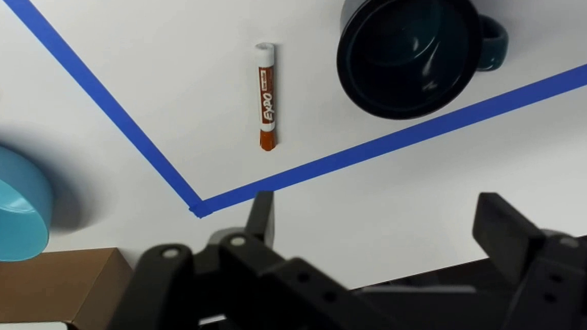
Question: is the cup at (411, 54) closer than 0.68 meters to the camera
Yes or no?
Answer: Yes.

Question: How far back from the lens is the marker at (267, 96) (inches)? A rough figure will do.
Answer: Approximately 15 inches.

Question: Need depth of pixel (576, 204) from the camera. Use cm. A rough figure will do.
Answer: I'd say 46 centimeters.

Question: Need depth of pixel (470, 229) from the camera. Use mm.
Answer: Approximately 502 millimeters.

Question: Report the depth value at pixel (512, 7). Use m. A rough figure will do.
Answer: That's 0.33 meters.

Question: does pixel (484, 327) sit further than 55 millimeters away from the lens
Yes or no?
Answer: Yes.

